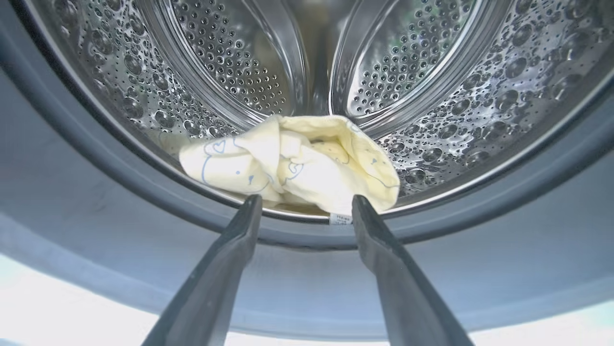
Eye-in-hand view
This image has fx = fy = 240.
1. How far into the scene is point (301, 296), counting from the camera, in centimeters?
Approximately 13.8 cm.
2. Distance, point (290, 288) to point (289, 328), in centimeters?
Looks like 2.1 cm.
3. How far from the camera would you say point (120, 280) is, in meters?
It's roughly 0.112 m from the lens.
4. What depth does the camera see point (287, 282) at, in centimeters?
About 14.4 cm.
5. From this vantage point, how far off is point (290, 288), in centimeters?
14.1 cm.
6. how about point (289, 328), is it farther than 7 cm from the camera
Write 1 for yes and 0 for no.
1
